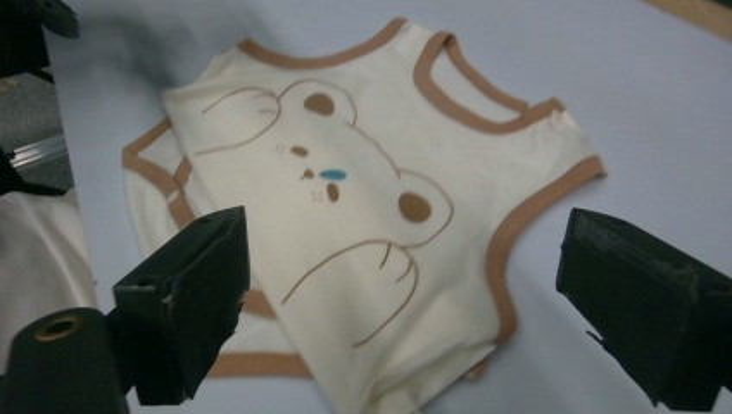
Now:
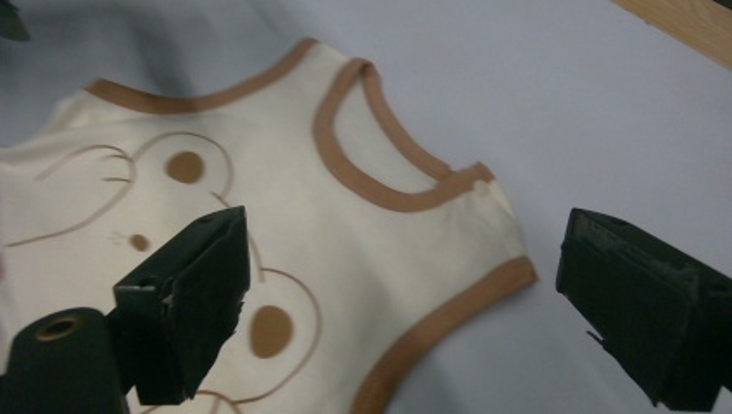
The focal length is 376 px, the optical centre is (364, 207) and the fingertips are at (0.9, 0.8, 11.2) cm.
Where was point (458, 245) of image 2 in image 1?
[543, 153]
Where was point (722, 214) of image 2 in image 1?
out of view
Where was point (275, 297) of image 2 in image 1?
[411, 187]
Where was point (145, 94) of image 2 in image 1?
[279, 54]
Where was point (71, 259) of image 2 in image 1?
[247, 164]
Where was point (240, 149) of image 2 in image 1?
[359, 93]
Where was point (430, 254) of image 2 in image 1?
[523, 160]
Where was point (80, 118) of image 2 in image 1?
[231, 68]
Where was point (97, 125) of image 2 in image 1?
[246, 73]
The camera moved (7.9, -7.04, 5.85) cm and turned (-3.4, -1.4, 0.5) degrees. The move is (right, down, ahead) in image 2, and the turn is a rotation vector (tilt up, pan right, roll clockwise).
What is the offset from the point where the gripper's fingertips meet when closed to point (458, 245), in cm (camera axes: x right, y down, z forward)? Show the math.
In image 1: (543, 153)
Lens distortion: small
Corrected for the turn = (543, 153) rotated by (3.4, 1.4, -0.5) degrees = (556, 128)
Parallax in y = 128 − 245 = -117 px
Pixels from centre = 128 − 207 = -79 px
Depth = (focal length × move down − pixels from centre × move ahead) ÷ parallax = (376 × (-7.04) − (-79) × 5.85) ÷ (-117) = (-2647.04 − (-462.15)) ÷ (-117) = -2184.89 ÷ (-117) = 18.7 cm
Right of the camera = (x − centre x) × depth ÷ focal length = (458 − 364) × 18.7 ÷ 376 = 4.7 cm
Down from the camera = (y − centre y) × depth ÷ focal length = (245 − 207) × 18.7 ÷ 376 = 1.9 cm
From the fingertips = (right, down, depth) − fingertips = (4.7, 1.9, 18.7) − (0.9, 0.8, 11.2) = (3.8, 1.1, 7.5) cm
Would the fingertips close on that exact spot? no
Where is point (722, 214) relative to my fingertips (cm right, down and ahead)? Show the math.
In image 1: out of view, so can't triangulate
Depth by eye ≈ 19.0 cm
Right of the camera ≈ 18.3 cm
Down from the camera ≈ 0.4 cm
From the fingertips = (right, down, depth) − fingertips = (18.3, 0.4, 19.0) − (0.9, 0.8, 11.2) = (17.4, -0.4, 7.8) cm
Would the fingertips close on that exact spot? no
